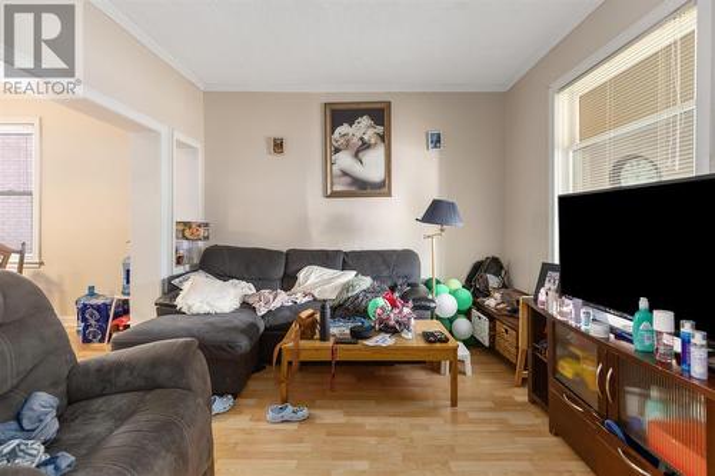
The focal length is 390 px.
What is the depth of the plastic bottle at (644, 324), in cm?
150.8
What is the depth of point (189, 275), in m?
3.416
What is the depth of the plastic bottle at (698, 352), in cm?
124.4
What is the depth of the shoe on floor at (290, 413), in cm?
235.4
